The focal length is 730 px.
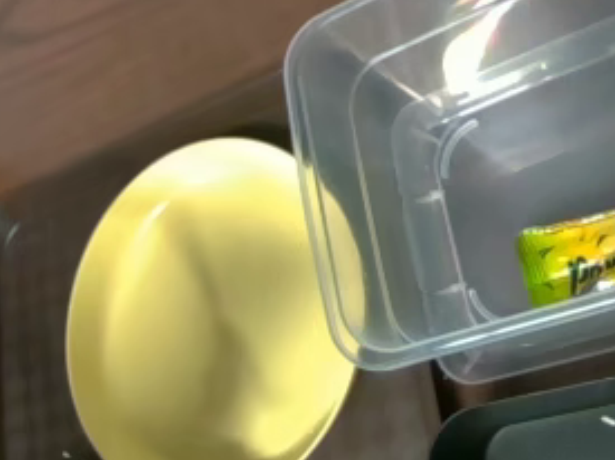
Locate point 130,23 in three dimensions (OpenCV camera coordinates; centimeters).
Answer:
(-10.6, -12.9, 48.9)

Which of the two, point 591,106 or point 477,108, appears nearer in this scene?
point 591,106

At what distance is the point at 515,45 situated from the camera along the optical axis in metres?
0.304

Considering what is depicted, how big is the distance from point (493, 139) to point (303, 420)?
0.533 feet

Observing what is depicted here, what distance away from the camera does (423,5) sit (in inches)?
10.40

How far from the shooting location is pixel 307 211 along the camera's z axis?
0.828ft

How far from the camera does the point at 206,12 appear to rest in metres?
0.454

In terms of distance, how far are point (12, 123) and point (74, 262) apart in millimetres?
124

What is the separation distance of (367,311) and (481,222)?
0.333 feet

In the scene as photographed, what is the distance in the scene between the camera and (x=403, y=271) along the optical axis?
0.296 m

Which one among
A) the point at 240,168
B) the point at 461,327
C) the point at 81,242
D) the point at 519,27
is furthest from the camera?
the point at 81,242

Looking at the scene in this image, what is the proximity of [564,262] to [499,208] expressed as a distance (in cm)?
4.9

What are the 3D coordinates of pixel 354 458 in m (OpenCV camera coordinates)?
(0.023, 0.107, 0.338)

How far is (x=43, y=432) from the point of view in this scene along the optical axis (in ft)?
1.495

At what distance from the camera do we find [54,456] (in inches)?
17.60

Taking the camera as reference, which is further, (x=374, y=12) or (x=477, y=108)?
(x=477, y=108)

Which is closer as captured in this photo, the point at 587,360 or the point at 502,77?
the point at 587,360

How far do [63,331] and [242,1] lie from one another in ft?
0.728

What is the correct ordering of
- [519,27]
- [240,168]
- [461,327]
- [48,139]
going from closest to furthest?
[519,27], [461,327], [240,168], [48,139]

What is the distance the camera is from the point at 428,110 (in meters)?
0.331

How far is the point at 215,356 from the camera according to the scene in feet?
1.297

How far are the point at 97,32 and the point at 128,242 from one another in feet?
0.506

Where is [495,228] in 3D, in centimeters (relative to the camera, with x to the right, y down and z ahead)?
(8.6, -0.1, 32.1)
